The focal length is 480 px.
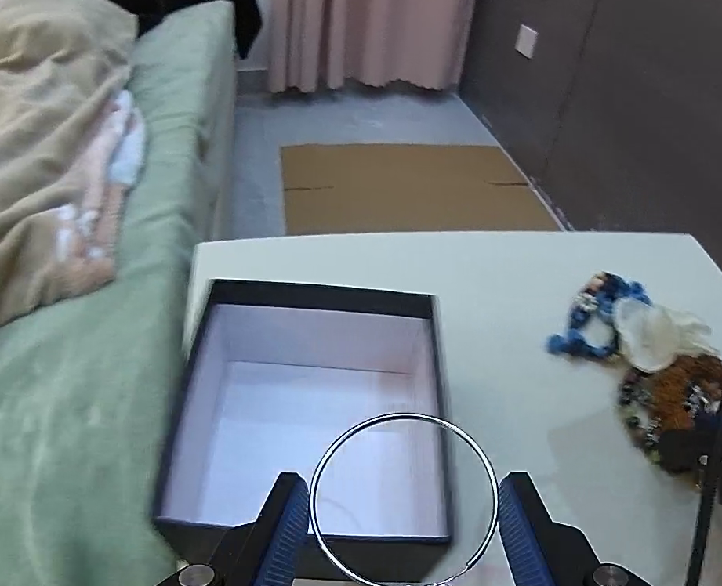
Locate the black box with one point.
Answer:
[310, 316]

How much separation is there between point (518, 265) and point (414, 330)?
0.146 m

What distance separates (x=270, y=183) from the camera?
4.003ft

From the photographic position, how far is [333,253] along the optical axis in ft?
1.080

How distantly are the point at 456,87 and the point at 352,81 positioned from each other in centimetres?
40.8

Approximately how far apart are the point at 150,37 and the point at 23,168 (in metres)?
0.634

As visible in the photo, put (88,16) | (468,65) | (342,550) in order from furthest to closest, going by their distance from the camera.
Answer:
(468,65)
(88,16)
(342,550)

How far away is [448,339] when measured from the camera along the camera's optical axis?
0.920 feet

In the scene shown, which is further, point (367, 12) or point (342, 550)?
point (367, 12)

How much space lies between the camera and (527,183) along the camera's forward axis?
1.313m

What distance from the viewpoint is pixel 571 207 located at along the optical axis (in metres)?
1.138

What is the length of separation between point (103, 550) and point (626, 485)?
267mm

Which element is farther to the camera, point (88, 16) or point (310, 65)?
point (310, 65)

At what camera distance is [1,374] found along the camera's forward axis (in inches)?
9.39

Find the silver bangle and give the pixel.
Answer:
(403, 502)

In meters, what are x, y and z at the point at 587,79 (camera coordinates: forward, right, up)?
(1.006, 0.533, 0.542)

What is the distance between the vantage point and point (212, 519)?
0.191 meters

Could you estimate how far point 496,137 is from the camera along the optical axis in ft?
4.956

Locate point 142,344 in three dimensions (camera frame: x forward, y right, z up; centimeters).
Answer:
(27.1, -13.3, -2.8)
